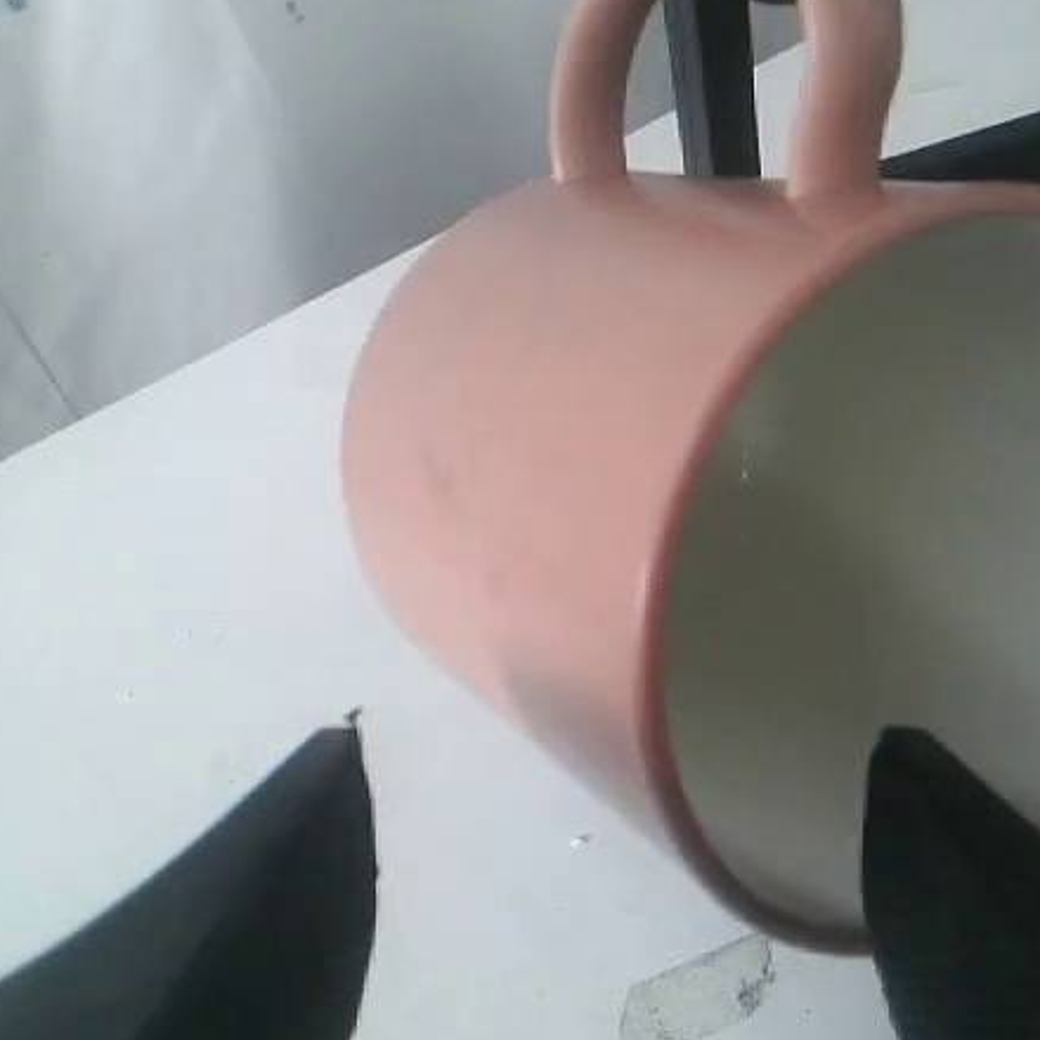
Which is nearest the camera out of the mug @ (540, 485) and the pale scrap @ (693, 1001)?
The mug.
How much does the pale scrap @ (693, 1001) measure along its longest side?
4.8 cm.
